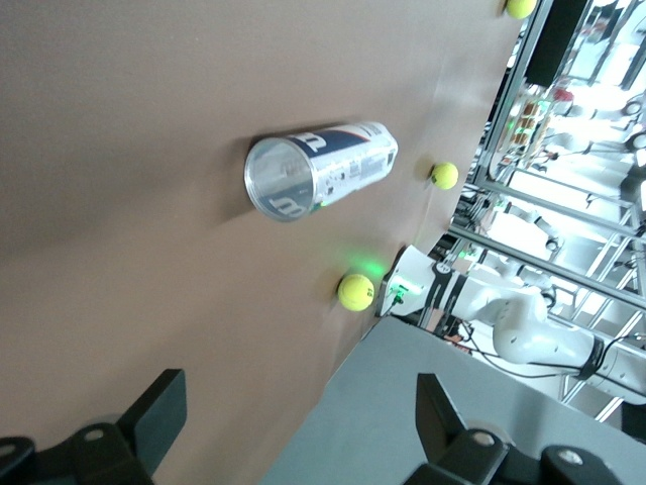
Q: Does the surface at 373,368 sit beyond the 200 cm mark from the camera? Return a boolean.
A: false
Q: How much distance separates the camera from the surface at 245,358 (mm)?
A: 508
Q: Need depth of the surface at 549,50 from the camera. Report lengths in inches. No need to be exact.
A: 68
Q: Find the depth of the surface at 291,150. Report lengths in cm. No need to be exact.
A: 33
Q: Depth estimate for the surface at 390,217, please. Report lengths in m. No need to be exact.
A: 0.84
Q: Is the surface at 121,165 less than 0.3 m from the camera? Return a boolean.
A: true
